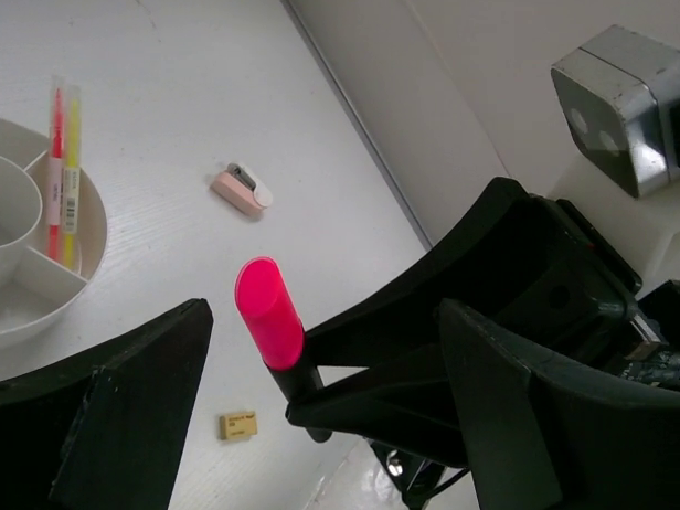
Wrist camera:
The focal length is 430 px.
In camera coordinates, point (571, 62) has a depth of 14.0cm.
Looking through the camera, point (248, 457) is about 40.9cm away.
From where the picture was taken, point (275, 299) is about 14.1cm away.
